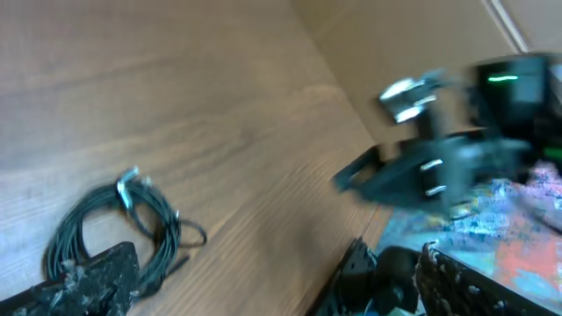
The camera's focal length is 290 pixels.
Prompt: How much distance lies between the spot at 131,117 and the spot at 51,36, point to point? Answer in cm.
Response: Around 14 cm, point to point.

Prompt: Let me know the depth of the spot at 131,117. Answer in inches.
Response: I'd say 16 in.

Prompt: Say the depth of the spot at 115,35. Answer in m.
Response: 0.44 m, roughly.

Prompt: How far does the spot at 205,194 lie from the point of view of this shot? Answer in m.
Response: Estimated at 0.43 m.

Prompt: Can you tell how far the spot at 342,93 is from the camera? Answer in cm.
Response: 94 cm or so.

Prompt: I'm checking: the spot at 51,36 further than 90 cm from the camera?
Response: nope

